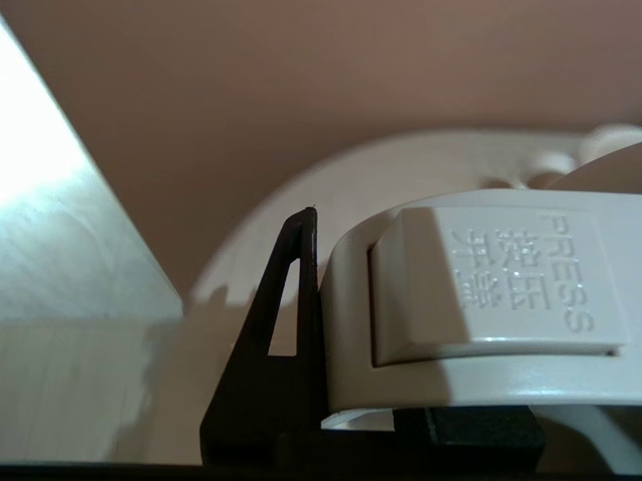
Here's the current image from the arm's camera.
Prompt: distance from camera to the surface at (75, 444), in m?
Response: 1.051m

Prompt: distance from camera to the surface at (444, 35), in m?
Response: 0.391m

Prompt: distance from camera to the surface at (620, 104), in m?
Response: 0.474m

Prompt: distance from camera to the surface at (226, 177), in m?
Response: 0.559m

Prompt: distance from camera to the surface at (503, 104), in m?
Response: 0.467m

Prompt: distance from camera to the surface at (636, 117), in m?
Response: 0.493m

